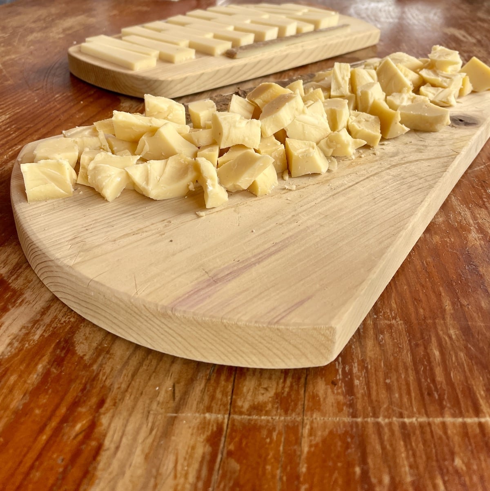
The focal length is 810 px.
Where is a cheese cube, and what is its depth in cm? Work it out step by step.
Position in the image: (48, 179)
Edges: (23, 181), (76, 177)
Size in pixels = sqrt((76 - 23)**2 + (181 - 177)**2) = 53 px
Physical size ~ 2.8 cm
Depth = focal length * physical size / size in pixels = 810 * 2.8 / 53 = 42.8 cm
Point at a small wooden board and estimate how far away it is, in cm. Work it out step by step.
Position in the image: (217, 67)
Edges: (77, 76), (377, 40)
Size in pixels = sqrt((377 - 77)**2 + (76 - 40)**2) = 302 px
Physical size ~ 21.8 cm
Depth = focal length * physical size / size in pixels = 810 * 21.8 / 302 = 58.5 cm
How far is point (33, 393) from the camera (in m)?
0.36
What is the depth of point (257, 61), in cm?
59.2
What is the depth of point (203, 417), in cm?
35.5
